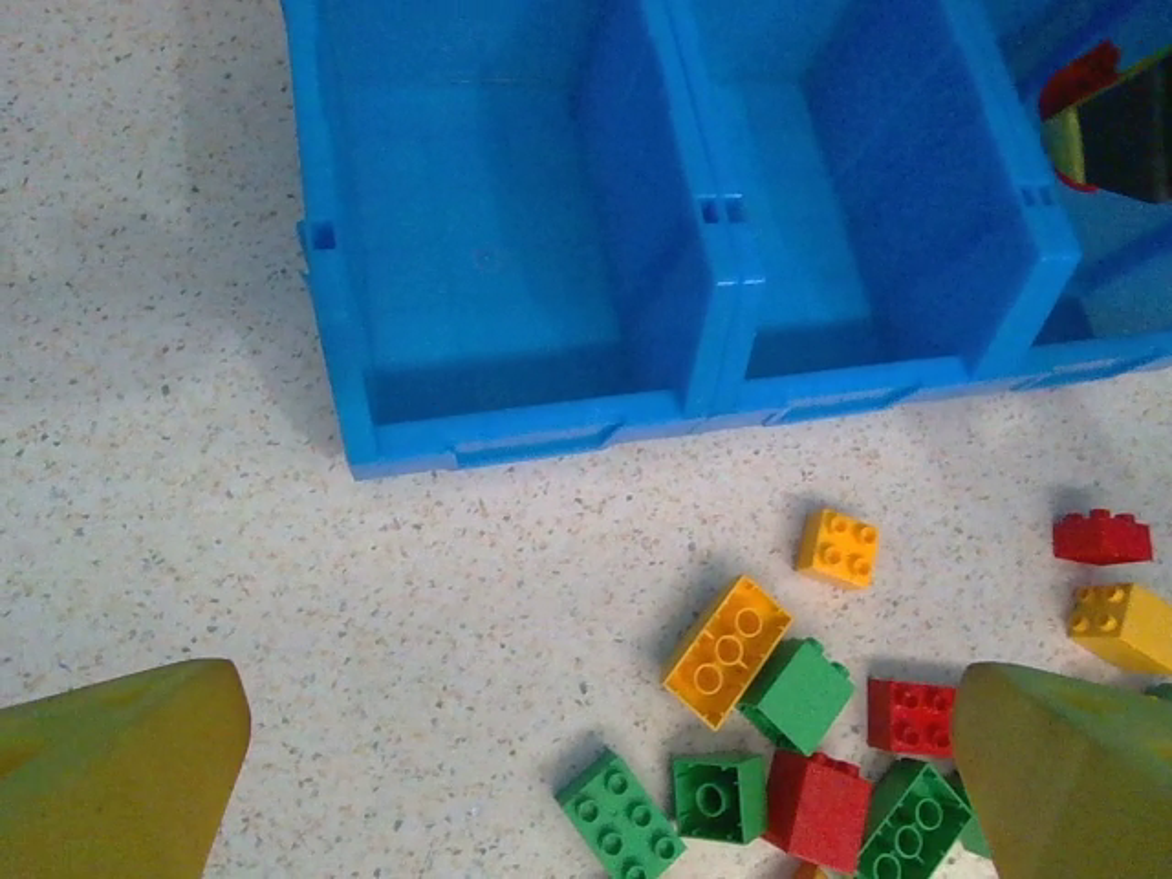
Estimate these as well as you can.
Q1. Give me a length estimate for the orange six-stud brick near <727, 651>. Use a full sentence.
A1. The length of the orange six-stud brick near <727, 651> is about 2.5 inches.

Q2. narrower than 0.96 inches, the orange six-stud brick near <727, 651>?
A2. No.

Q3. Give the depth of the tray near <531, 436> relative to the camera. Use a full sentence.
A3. Judging by eye, the tray near <531, 436> is 11.7 inches from the camera.

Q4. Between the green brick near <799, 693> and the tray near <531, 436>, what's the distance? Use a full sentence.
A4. The Euclidean distance from the green brick near <799, 693> to the tray near <531, 436> measures 6.4 inches.

